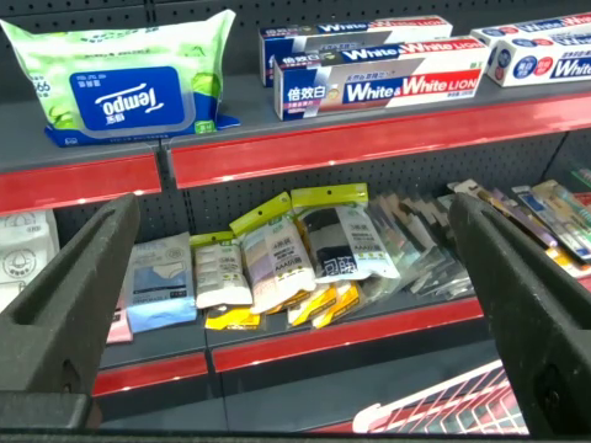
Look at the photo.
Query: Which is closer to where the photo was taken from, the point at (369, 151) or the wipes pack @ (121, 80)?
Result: The wipes pack @ (121, 80).
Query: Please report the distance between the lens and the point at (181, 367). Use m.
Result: About 0.683 m.
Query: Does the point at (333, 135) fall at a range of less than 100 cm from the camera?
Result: Yes.
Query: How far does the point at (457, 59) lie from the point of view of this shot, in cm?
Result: About 44.2 cm.
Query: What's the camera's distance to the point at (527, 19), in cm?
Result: About 67.2 cm.
